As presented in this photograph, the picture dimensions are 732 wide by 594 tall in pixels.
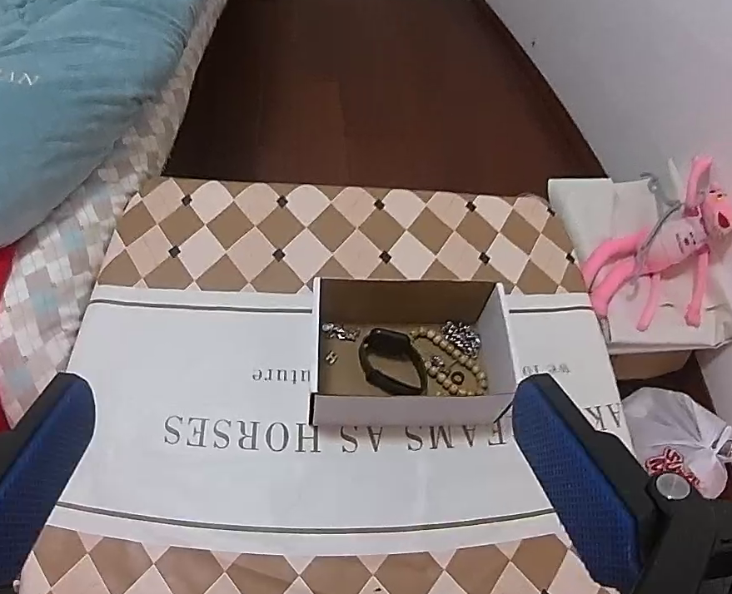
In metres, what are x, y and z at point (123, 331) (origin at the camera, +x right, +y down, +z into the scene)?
(-0.247, 0.041, 0.485)

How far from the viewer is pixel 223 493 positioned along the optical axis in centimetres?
40.8

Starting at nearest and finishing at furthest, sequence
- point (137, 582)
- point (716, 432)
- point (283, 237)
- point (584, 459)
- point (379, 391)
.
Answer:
point (584, 459)
point (137, 582)
point (379, 391)
point (283, 237)
point (716, 432)

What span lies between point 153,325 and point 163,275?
0.066 m

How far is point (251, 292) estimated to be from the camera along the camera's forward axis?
21.10 inches

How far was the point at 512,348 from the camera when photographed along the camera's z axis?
0.446 m

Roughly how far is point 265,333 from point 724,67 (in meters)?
1.020

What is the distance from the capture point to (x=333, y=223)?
1.989 ft

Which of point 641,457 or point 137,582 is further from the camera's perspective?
point 641,457

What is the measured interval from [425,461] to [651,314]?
2.200 ft

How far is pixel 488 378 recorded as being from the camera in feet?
1.625

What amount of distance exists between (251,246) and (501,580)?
1.438ft

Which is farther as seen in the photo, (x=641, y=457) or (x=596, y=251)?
(x=596, y=251)

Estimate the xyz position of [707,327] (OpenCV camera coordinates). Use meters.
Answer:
(0.702, 0.086, 0.878)

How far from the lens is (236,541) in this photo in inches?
15.17

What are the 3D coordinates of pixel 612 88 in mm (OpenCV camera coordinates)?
(708, -549, 1224)

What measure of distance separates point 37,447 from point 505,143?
1.580m

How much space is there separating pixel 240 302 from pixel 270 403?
4.71 inches

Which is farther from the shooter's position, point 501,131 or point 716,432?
point 501,131

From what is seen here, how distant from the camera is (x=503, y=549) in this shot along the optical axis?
15.96 inches

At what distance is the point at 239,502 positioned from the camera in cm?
40.6

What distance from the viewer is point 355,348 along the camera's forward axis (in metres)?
0.509

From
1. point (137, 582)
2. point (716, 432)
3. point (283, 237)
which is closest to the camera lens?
point (137, 582)
